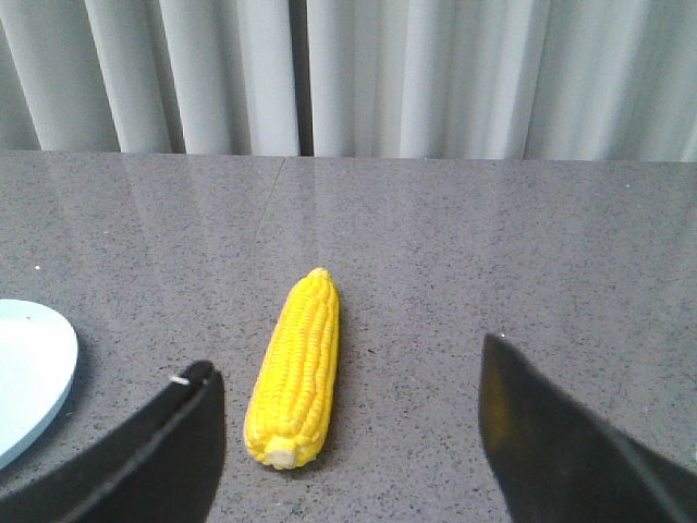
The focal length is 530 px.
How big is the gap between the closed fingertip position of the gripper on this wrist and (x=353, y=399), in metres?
0.268

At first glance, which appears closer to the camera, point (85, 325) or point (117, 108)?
point (85, 325)

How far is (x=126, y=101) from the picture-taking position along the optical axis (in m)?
0.694

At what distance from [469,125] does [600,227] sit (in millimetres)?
223

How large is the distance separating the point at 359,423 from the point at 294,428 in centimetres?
6.8

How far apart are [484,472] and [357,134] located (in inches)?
19.65

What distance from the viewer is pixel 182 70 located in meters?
0.672

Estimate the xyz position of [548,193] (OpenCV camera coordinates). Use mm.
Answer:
(236, -64, 626)

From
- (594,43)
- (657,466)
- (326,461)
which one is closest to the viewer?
(657,466)

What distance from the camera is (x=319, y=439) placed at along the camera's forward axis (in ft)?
1.028

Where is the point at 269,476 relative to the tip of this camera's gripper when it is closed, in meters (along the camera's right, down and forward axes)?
(-0.049, 0.106, 0.210)

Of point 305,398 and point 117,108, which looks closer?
point 305,398

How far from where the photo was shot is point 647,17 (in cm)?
60.5

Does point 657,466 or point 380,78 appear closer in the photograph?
point 657,466

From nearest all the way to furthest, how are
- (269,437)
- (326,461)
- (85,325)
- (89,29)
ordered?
(269,437)
(326,461)
(85,325)
(89,29)

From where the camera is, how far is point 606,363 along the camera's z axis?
15.78 inches

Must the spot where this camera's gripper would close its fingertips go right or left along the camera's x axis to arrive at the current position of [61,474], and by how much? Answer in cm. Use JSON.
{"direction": "left", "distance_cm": 4.1}

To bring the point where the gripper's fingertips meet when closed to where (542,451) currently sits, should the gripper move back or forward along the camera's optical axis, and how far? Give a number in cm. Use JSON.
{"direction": "back", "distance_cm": 3.0}

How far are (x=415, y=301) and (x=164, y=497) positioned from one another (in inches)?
15.33

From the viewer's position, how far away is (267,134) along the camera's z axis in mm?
719

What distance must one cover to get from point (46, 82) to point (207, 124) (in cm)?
20.6

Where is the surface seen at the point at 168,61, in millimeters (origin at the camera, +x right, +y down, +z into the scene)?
(-224, -237, 683)

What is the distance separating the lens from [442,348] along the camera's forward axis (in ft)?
1.363

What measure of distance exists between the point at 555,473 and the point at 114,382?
37.0cm

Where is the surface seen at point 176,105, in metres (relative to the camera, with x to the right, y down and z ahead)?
(-0.224, -0.191, 0.717)

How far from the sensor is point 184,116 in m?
0.708

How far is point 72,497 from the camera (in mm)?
67
